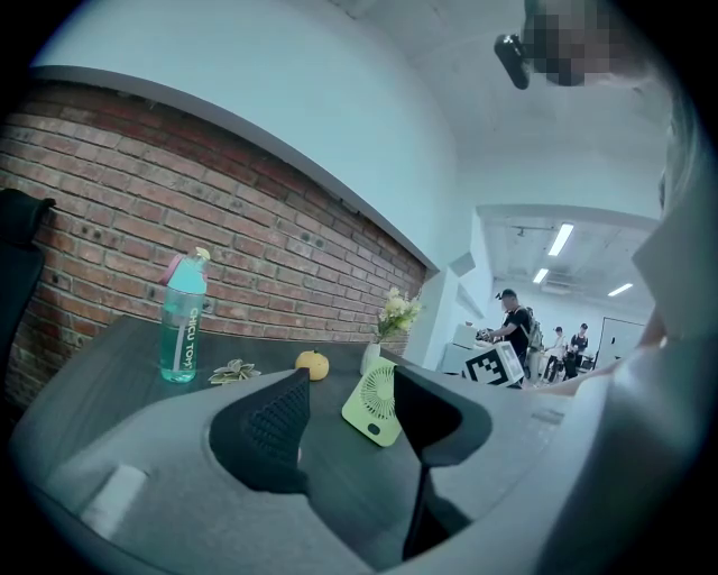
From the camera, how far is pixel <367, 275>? It's about 97.0 centimeters away.
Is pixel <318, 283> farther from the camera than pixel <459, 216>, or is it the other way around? Pixel <459, 216> is the more distant one.
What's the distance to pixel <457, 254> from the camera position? It's about 128.4 centimeters away.
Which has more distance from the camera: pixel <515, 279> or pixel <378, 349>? It's pixel <515, 279>.
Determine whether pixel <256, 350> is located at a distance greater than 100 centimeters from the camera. No.
